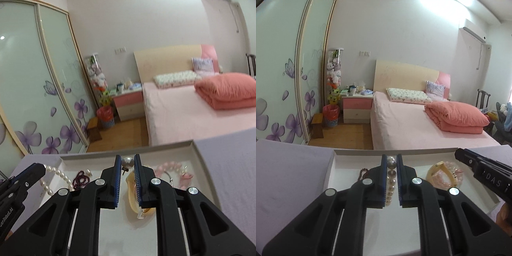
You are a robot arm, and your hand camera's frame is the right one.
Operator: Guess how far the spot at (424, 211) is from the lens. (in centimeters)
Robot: Roughly 4.9 centimeters from the viewpoint.
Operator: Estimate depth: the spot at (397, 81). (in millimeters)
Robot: Looks like 1940 millimeters.
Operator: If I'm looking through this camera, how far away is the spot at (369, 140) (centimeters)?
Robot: 157.9 centimeters.
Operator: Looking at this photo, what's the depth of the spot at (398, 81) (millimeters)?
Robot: It's 1946 millimeters away.
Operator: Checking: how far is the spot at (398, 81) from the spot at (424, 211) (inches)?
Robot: 81.9 inches or so.
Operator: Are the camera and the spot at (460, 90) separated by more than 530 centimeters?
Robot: No
